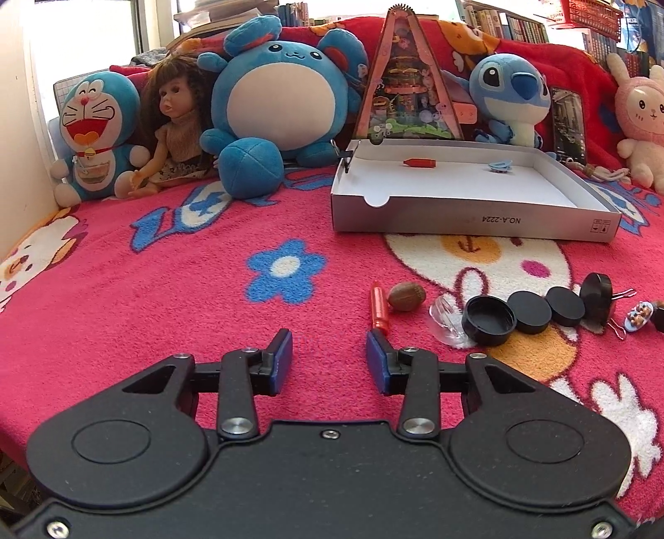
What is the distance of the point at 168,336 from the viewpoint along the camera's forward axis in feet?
0.592

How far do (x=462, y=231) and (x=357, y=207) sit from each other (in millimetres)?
92

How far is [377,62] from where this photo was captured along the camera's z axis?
0.369m

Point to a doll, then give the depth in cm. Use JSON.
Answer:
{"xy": [176, 125], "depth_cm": 41.4}

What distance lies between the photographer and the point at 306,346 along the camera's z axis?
17.3 cm

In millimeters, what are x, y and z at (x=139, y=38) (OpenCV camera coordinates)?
(-525, -612, 561)

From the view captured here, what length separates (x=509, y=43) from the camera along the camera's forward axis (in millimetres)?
408

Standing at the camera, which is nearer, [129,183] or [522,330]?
[522,330]

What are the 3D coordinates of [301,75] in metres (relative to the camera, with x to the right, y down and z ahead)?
(-0.037, -0.247, 0.359)

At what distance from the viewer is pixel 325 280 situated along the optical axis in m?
0.221

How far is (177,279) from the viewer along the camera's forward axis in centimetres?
23.1

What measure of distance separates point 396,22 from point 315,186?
0.879 ft

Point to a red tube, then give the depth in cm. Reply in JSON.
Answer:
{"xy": [420, 163], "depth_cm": 39.9}

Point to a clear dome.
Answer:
(446,321)

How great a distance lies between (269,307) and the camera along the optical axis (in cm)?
20.1

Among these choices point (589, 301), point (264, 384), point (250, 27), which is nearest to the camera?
point (264, 384)

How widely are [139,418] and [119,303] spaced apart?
0.660 ft

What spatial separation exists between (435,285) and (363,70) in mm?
361

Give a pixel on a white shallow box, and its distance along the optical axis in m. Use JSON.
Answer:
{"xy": [469, 226], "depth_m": 0.244}

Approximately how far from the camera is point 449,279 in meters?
0.209

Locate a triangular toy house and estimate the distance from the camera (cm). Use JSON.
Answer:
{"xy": [409, 83], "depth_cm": 39.7}

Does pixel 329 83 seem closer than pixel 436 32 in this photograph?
Yes

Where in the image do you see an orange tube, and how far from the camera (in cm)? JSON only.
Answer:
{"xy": [380, 311], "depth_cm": 18.0}
